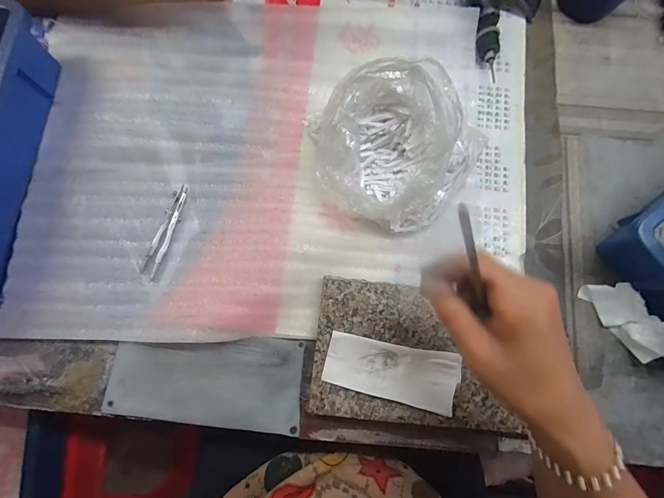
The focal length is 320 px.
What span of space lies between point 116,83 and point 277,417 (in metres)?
0.43

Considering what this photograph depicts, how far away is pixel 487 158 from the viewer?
0.40m

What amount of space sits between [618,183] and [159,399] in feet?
1.94

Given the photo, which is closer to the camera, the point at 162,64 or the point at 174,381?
the point at 174,381

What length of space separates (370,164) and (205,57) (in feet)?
0.84

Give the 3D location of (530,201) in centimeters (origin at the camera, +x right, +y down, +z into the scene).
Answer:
(24.0, -5.7, 38.6)

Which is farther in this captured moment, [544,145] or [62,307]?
[544,145]

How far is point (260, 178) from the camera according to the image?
1.245 feet

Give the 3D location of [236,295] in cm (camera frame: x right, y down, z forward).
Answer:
(-10.0, 4.9, 33.5)

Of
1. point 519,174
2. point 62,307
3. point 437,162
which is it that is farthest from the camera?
point 519,174

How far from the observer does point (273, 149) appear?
15.48 inches

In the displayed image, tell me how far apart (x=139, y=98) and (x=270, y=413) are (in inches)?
15.49

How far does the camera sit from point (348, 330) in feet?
1.08

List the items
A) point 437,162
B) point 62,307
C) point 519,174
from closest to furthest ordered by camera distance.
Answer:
point 437,162
point 62,307
point 519,174

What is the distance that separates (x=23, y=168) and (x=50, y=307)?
0.17 metres

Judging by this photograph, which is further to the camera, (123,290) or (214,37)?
(214,37)

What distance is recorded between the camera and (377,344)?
321 millimetres

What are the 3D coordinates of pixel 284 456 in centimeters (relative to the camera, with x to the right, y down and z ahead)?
(-5.9, 25.9, 40.0)

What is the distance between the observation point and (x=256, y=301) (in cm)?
33.9

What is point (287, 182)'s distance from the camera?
0.38 metres

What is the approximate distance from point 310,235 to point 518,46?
378 millimetres

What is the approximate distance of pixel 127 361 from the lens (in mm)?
337

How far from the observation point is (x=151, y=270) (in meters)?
0.36
